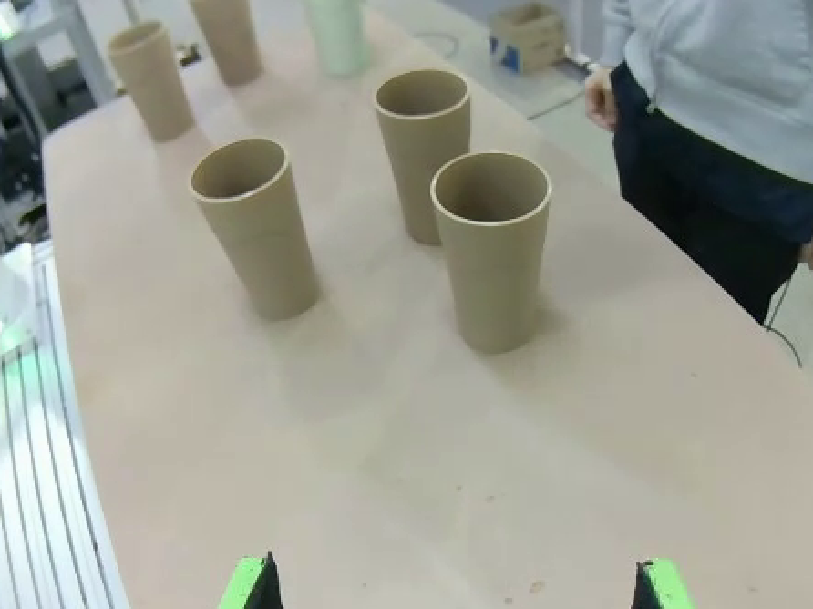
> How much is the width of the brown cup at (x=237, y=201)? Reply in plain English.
Width-wise, the brown cup at (x=237, y=201) comes in at 7 cm.
